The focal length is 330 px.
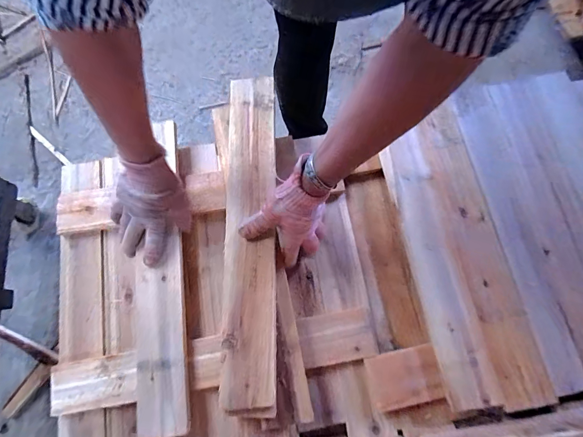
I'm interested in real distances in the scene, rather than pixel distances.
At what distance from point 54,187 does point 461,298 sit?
4.270ft

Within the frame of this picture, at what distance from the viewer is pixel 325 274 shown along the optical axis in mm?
569

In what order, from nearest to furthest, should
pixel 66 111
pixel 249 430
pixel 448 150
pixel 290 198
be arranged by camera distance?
pixel 290 198 < pixel 249 430 < pixel 448 150 < pixel 66 111

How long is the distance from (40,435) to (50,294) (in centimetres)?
38.8

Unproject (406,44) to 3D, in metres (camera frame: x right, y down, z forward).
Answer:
(0.119, -0.181, 0.349)

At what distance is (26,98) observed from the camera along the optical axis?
4.187ft

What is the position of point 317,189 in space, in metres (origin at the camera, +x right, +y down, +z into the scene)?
(0.033, -0.038, 0.431)

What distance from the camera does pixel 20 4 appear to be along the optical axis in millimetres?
1441

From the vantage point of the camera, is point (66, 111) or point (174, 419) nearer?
point (174, 419)

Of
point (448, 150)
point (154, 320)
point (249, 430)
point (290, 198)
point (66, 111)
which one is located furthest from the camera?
point (66, 111)

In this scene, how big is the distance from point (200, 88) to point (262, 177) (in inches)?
33.08

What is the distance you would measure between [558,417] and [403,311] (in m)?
0.26

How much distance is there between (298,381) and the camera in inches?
18.74

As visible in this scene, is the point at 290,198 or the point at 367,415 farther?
the point at 367,415

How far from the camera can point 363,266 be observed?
0.57 meters

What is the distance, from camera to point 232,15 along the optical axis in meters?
1.29

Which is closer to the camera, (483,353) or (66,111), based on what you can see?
(483,353)

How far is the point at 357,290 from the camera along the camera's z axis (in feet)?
1.83

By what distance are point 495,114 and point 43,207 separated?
1.34m

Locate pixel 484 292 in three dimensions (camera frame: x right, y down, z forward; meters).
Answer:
(0.305, 0.118, 0.535)

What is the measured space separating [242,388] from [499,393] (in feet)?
1.22

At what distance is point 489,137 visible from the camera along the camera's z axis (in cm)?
60.8

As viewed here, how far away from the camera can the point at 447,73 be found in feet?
1.08
